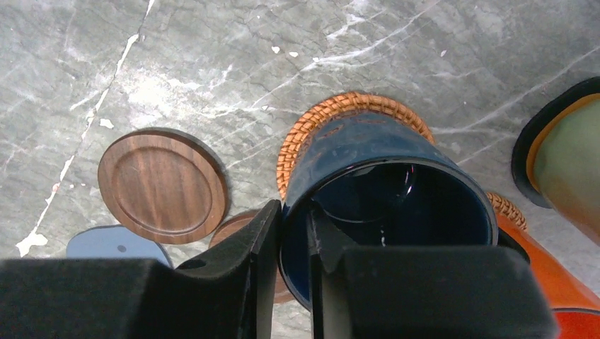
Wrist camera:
Must the jaws be moved left so they line up with the black coaster at (586,88)? No.
How far in front of the tool tip does the dark blue cup at (396,195) sit along the tool axis, ignoring sideways offset? About 31 millimeters.
What depth would a depth sensor at the camera report for the black coaster at (586,88)? The depth is 183 millimeters.
The dark blue cup at (396,195): left or right of the hand? Right, judging by the image.
